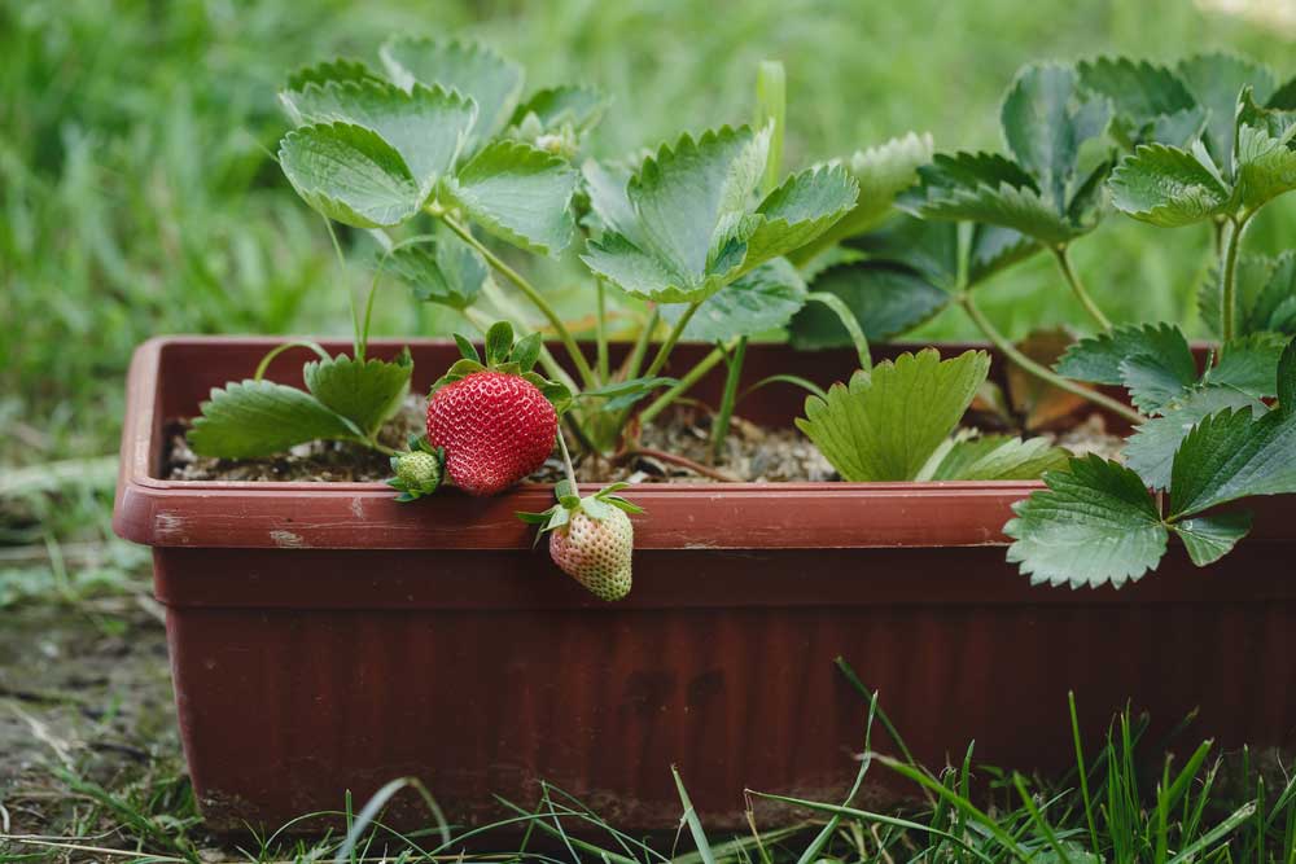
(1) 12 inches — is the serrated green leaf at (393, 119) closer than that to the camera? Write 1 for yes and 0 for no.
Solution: 0
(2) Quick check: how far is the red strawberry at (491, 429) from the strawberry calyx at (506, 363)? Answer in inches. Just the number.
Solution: 0.9
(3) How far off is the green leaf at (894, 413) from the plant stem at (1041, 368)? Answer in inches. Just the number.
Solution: 3.8
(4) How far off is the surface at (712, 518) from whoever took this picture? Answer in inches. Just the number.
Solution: 20.1
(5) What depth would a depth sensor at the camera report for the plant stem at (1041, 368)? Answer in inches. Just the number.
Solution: 24.2
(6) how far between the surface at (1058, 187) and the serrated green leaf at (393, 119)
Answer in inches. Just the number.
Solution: 7.2
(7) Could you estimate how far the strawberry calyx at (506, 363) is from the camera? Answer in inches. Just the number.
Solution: 20.2
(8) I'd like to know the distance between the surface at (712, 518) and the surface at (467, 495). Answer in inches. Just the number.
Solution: 2.4
